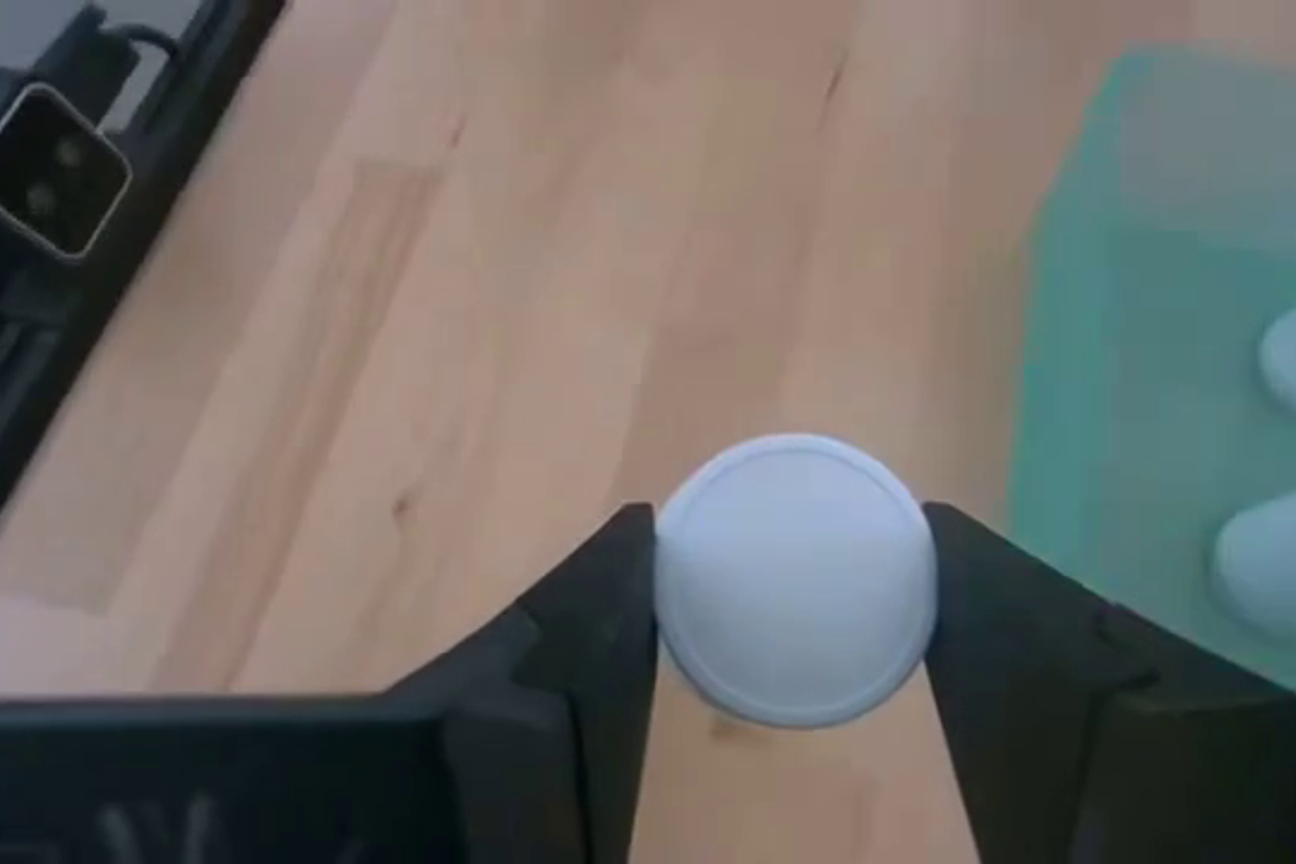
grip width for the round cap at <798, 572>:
3 cm
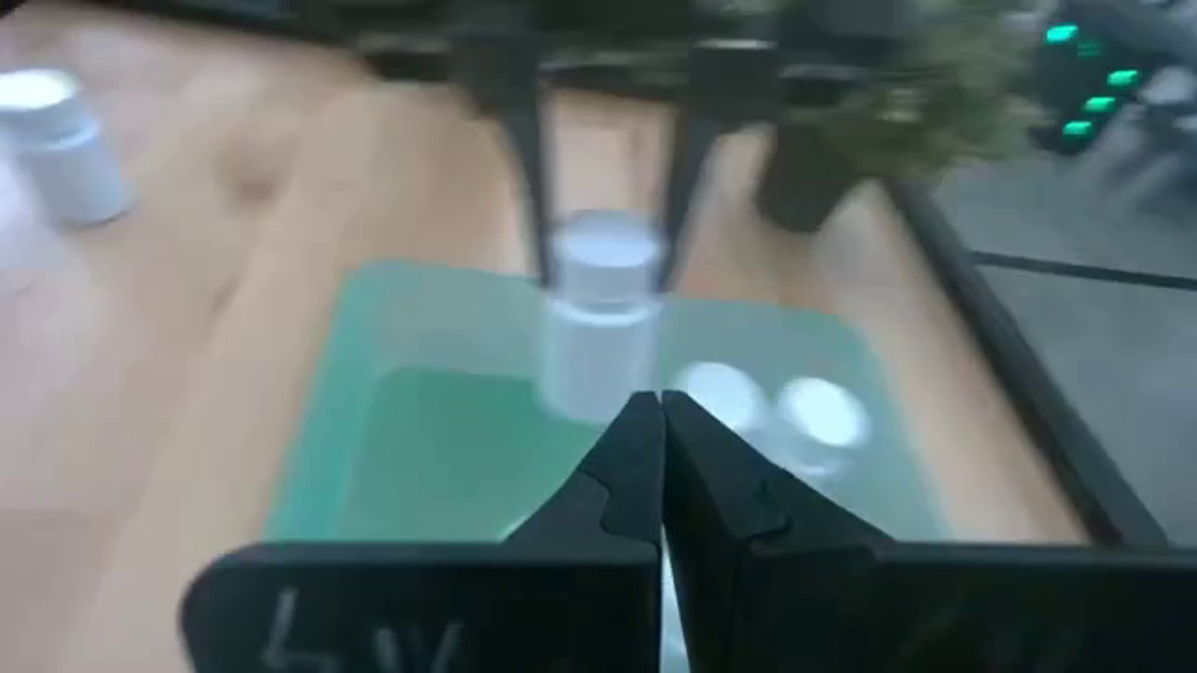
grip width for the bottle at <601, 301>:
4 cm
